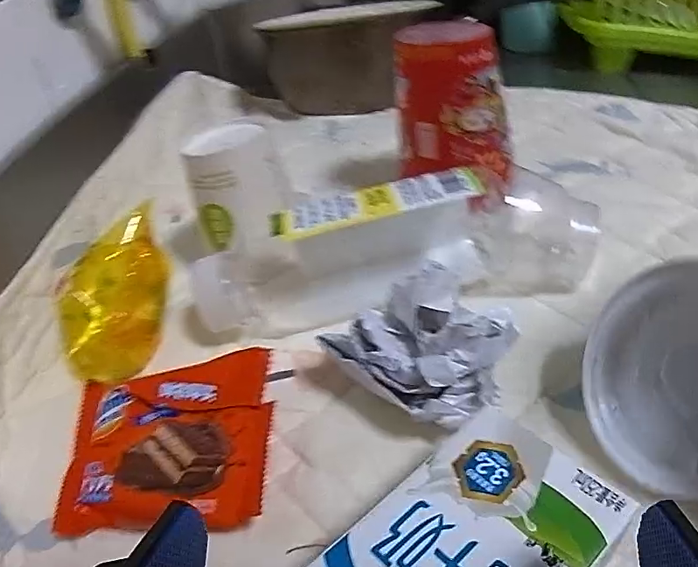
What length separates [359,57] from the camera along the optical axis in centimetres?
46.8

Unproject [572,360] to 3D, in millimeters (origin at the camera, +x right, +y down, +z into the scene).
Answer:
(104, 35, 235)

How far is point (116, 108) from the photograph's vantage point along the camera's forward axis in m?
0.420

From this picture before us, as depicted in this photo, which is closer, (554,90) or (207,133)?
(207,133)

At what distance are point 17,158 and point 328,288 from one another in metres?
0.229

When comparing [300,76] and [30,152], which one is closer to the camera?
[30,152]

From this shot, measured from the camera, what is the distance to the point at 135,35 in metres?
0.458

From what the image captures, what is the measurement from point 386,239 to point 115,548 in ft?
0.641

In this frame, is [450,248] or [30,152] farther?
[30,152]

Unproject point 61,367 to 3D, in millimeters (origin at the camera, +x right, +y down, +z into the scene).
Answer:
(-180, 46, 299)

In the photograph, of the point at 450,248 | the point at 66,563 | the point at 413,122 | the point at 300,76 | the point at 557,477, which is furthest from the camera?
the point at 300,76

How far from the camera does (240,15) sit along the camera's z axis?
0.610 m

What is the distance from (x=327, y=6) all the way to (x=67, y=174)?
0.394 metres

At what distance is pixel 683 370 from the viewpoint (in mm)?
190

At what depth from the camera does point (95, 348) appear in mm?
267

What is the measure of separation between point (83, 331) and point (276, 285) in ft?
0.381

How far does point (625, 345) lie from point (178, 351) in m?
0.230

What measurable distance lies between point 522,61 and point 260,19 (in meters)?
0.325

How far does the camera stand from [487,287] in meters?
0.286

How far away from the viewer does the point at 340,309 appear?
0.294 metres

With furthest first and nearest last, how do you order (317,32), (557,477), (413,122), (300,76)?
(300,76)
(317,32)
(413,122)
(557,477)

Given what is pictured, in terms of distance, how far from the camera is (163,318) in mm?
307

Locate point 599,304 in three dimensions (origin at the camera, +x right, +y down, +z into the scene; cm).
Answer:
(12.9, 0.9, 25.9)
